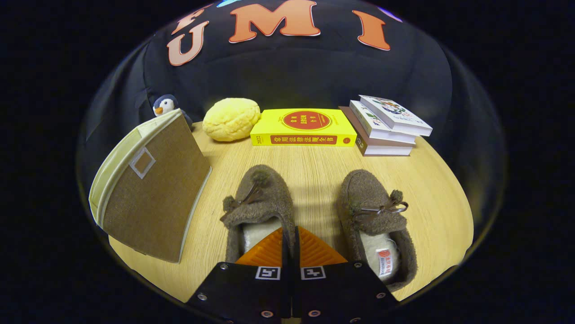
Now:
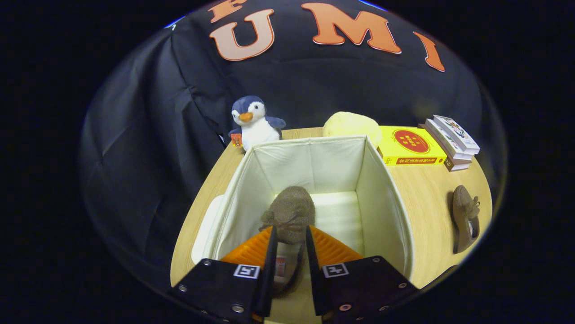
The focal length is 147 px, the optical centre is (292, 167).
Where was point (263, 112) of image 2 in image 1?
[171, 106]
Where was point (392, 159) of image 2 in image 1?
[264, 138]
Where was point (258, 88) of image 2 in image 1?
[191, 86]
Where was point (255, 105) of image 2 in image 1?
[165, 101]
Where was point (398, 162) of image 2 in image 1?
[273, 141]
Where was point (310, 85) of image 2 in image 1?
[225, 80]
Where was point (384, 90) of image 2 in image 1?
[296, 75]
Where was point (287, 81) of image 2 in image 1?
[209, 78]
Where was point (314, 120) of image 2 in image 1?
hidden
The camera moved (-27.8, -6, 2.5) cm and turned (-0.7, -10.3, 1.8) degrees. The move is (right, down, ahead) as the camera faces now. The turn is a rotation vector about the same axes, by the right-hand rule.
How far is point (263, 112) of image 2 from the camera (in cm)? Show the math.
Match in image 1: (171, 106)
Lens distortion: too large to triangulate
Depth ~ 38.1 cm
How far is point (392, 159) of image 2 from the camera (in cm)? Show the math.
Match in image 1: (264, 138)
Lens distortion: too large to triangulate
Depth ~ 32.9 cm
